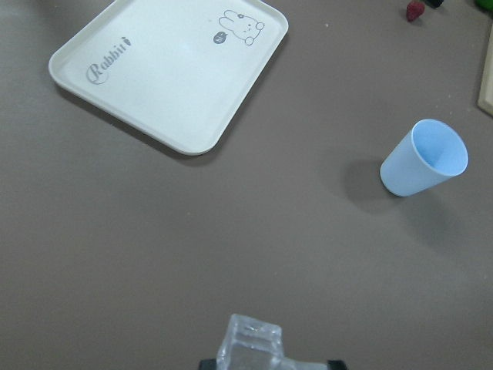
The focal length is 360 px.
Question: Any idea how wide the small light-blue tapered cup seen at (417,173) is, in inches? Just the number.
Answer: 2.7

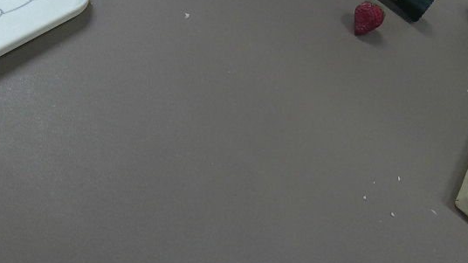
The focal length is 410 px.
Question: Any idea how wide the small red strawberry seen at (368,14) is, in inches? Just the number.
Answer: 1.2

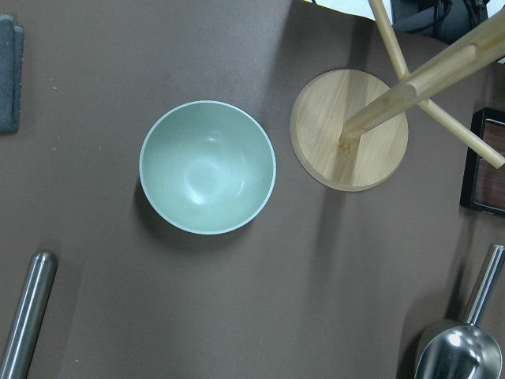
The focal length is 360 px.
Question: Any idea how wide the pale green bowl seen at (207,166) is, in inches? Just the number.
Answer: 5.2

